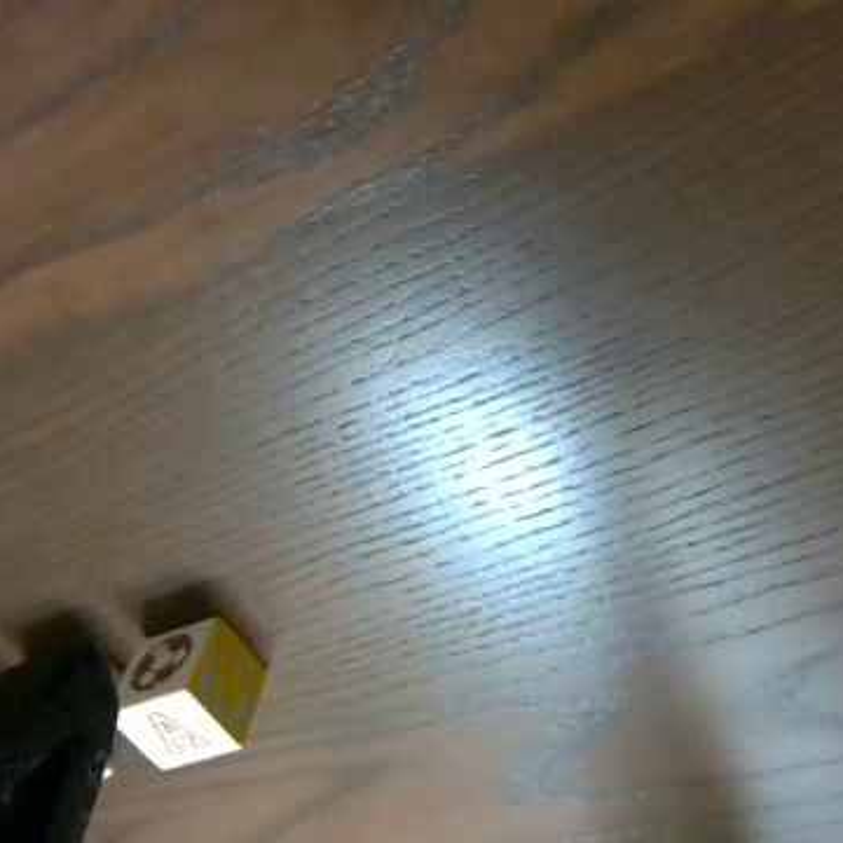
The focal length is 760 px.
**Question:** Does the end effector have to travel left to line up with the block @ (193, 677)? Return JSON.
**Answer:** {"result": true}

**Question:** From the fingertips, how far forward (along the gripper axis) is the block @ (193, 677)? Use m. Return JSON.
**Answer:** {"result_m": 0.096}

